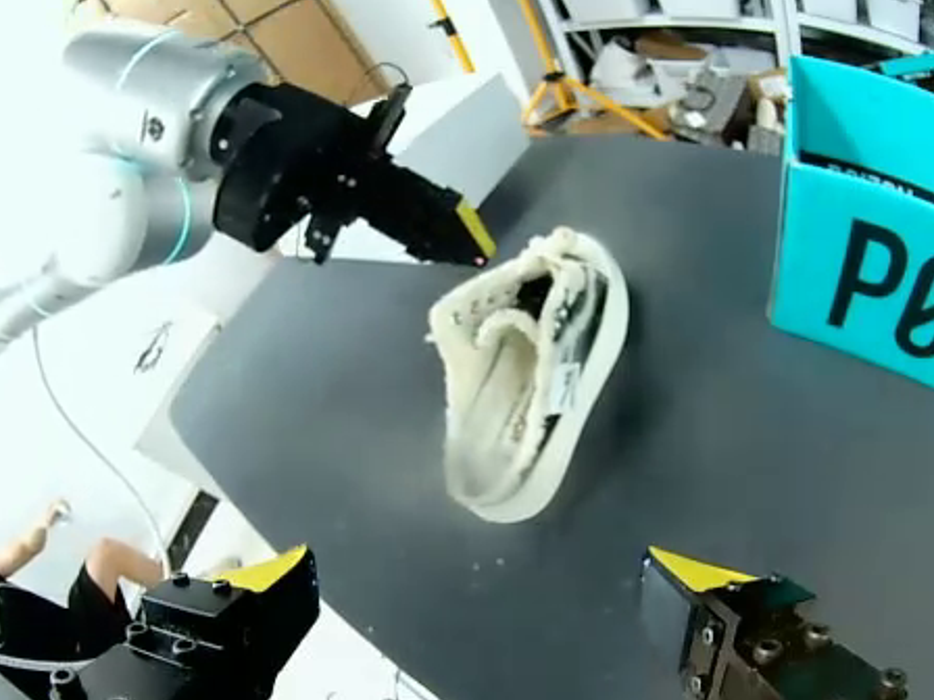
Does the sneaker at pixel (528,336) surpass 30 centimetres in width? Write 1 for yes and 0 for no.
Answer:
0
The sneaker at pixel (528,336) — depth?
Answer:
30.1 centimetres
